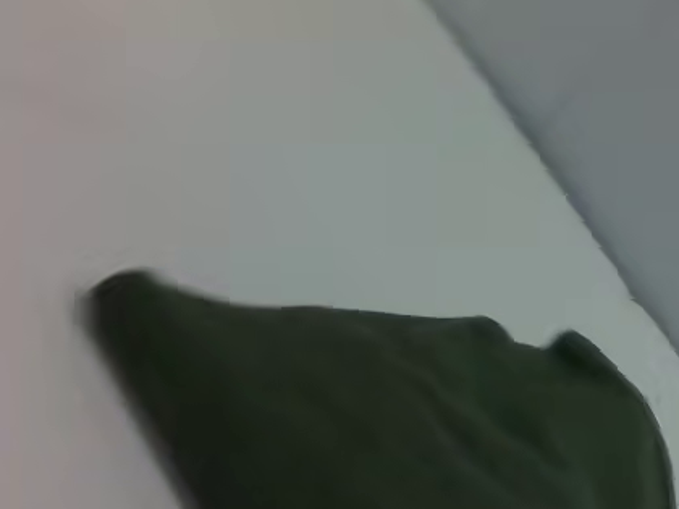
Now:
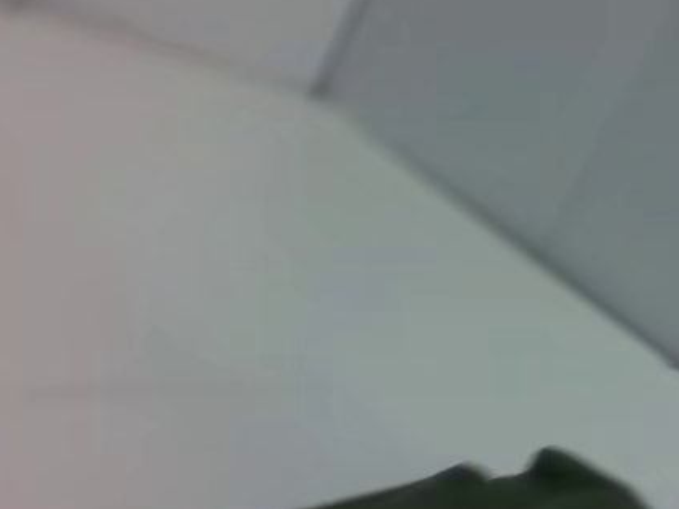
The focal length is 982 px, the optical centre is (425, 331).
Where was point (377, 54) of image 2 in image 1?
out of view
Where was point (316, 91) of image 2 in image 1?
out of view
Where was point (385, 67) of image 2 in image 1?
out of view
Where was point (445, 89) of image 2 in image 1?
out of view
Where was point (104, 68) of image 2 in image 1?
out of view
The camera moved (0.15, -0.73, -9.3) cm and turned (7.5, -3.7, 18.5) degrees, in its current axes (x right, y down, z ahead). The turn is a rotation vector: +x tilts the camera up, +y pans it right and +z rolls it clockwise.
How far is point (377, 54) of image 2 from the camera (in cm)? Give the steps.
Match in image 1: out of view, so can't triangulate
Depth ≈ 121.4 cm
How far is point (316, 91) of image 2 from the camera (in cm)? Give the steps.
Match in image 1: out of view, so can't triangulate
Depth ≈ 114.7 cm
